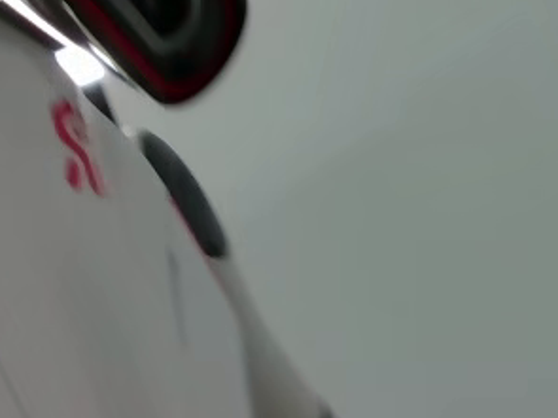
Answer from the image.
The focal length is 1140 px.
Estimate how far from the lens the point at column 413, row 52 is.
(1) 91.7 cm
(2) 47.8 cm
1
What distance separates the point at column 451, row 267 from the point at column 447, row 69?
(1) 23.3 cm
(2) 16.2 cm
2
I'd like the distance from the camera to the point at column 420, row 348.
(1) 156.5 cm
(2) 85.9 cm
2
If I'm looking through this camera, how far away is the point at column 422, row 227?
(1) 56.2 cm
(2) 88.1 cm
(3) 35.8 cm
2
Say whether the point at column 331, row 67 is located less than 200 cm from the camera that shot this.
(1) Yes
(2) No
1
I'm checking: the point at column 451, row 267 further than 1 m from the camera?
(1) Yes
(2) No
2
